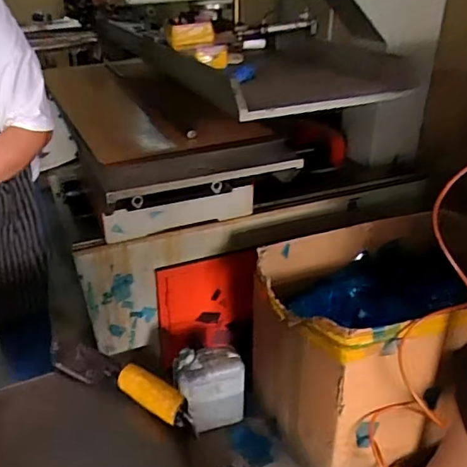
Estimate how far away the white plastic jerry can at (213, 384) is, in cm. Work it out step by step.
Edge pixels: (203, 347), (203, 432)
Physical size ≈ 25.4 cm
Apparent size = 432 − 347 = 85 px
Focal length ≈ 500 px
Depth = focal length × physical size ÷ apparent size = 500 × 25.4 ÷ 85 = 149.4 cm
